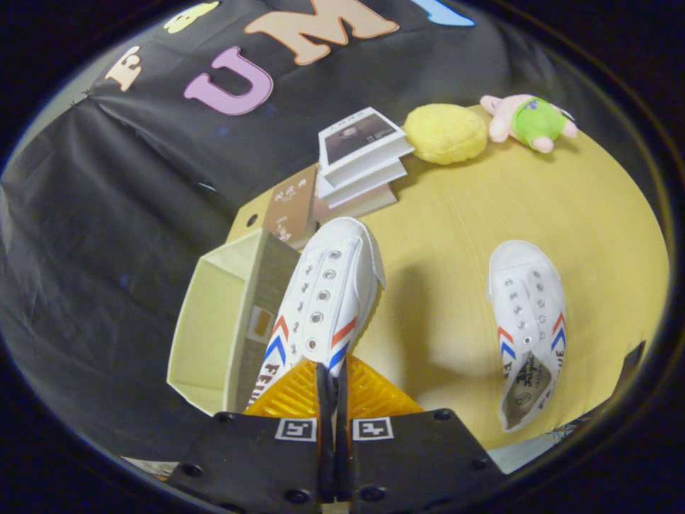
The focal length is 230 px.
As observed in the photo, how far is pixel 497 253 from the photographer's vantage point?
0.238 metres

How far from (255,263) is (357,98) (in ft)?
2.388

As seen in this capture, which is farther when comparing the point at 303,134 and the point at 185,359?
the point at 303,134

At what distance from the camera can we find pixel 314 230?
485 millimetres

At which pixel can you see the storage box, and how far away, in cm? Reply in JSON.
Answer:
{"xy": [215, 321], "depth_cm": 36.5}

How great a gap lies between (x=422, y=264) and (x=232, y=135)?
2.813ft

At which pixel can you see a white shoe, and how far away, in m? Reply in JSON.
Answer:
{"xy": [329, 293], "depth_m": 0.142}

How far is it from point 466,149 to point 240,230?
72.0cm

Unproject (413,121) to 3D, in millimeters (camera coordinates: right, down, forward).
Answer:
(141, -304, 371)

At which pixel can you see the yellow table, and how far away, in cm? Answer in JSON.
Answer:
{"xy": [486, 214], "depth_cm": 30.8}

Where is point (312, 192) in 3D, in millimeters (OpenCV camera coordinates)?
(-70, -175, 531)

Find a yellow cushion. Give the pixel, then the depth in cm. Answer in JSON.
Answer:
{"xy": [445, 133], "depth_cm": 32.2}

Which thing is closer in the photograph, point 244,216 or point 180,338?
point 180,338

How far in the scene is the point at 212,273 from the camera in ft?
1.285

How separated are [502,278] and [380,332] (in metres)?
0.182

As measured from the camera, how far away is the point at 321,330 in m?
0.128

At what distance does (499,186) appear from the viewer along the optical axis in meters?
0.313

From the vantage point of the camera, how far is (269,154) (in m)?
0.810

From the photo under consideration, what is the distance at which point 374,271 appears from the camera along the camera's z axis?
156 millimetres

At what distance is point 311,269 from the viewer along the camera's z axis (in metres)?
0.162

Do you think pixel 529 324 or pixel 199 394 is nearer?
pixel 529 324
